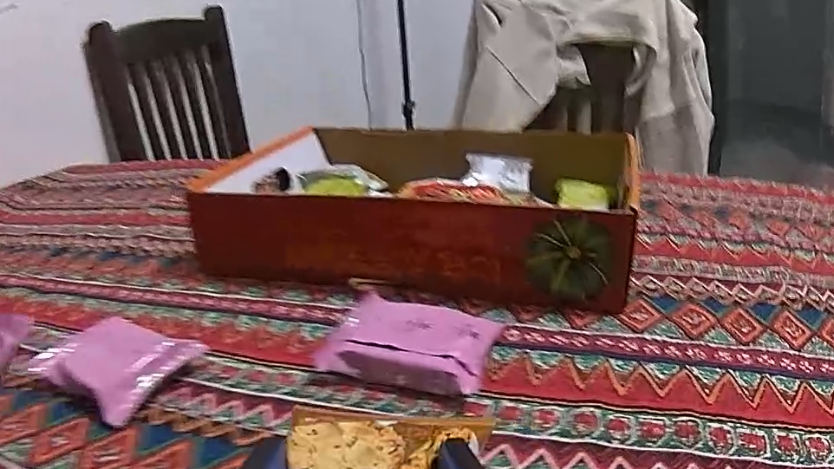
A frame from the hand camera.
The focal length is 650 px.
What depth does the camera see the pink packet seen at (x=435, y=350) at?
33.2 cm
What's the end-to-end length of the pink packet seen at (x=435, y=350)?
8.4 cm
